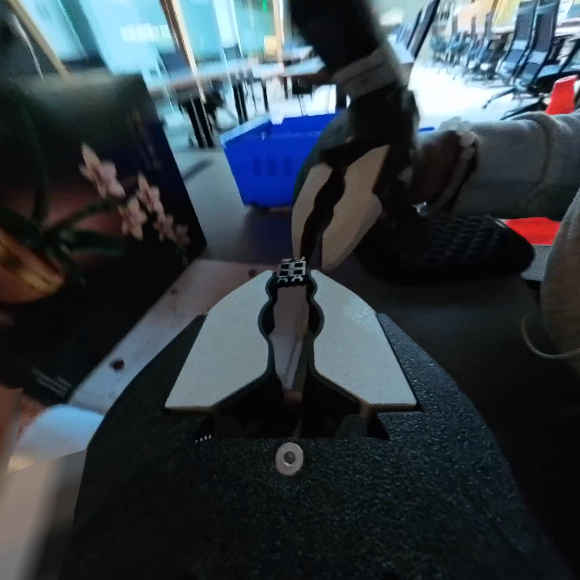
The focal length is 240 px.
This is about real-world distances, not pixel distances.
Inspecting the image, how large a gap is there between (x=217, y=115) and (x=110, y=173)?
436.1 cm

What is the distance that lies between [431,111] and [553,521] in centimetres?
438.7

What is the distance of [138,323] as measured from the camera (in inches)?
10.03

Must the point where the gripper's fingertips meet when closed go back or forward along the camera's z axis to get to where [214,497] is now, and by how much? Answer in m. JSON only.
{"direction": "back", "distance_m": 0.100}

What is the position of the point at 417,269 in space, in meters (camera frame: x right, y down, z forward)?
(0.130, -0.021, 0.249)

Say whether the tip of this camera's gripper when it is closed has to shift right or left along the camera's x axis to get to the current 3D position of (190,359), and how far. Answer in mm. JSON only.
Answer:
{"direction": "left", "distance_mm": 32}

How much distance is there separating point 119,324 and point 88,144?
153mm

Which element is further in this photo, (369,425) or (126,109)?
(126,109)

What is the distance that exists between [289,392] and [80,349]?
177 mm

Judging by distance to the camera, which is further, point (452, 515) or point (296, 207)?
point (296, 207)

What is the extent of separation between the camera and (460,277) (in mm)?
253

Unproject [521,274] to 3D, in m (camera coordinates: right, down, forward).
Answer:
(0.245, -0.017, 0.258)

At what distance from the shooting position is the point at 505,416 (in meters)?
0.164

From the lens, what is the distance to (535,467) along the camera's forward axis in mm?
143

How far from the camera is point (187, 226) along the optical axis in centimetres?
30.7

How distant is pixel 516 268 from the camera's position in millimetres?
251

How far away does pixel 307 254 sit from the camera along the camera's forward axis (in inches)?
6.87

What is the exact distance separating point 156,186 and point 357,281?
0.774 ft

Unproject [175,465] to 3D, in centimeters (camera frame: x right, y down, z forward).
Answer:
(-2.3, 3.5, 4.9)

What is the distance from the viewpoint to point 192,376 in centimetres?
7.2

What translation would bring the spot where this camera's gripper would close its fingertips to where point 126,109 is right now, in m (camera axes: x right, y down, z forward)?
(-0.142, -0.149, 0.068)

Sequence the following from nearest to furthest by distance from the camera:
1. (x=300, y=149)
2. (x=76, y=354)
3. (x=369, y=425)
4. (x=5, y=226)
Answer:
(x=369, y=425), (x=5, y=226), (x=76, y=354), (x=300, y=149)

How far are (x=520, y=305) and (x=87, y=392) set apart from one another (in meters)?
0.392

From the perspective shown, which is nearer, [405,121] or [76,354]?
[405,121]

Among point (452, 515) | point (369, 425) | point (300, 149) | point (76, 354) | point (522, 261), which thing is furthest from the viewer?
point (300, 149)

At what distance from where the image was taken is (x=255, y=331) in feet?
0.283

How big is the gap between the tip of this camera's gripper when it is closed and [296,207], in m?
0.072
